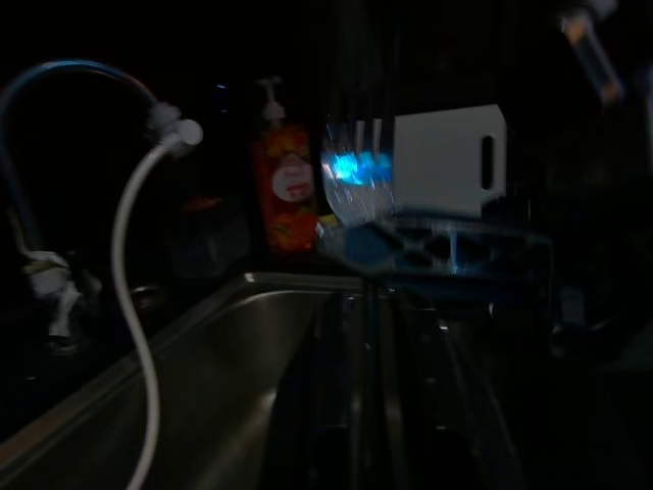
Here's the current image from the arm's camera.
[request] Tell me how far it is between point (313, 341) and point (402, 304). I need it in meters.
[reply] 0.021 meters
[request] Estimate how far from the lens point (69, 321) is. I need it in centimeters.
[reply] 41.1 centimeters
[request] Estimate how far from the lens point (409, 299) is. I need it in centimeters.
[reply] 8.9 centimeters
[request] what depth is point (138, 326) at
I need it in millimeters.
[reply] 455 millimeters
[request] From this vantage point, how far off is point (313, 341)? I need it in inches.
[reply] 3.2 inches
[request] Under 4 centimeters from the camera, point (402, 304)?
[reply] No
